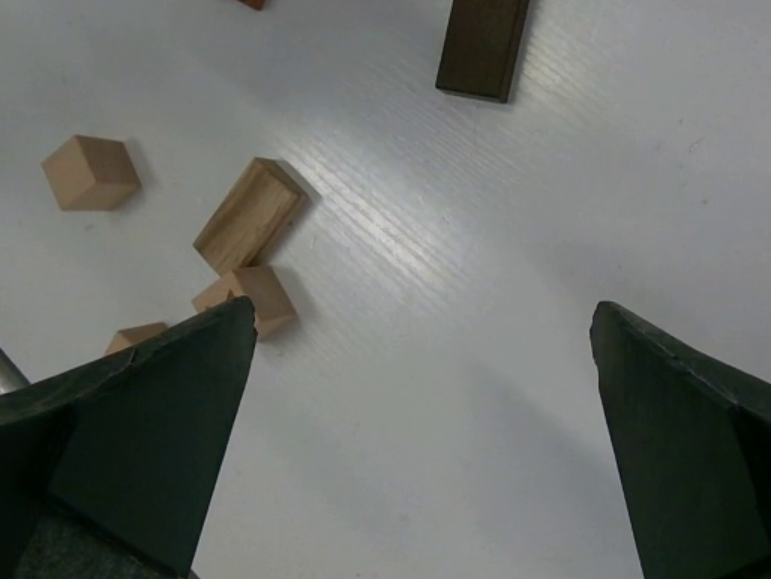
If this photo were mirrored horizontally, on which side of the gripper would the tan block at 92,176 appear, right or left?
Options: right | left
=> right
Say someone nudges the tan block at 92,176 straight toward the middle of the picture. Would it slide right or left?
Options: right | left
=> right
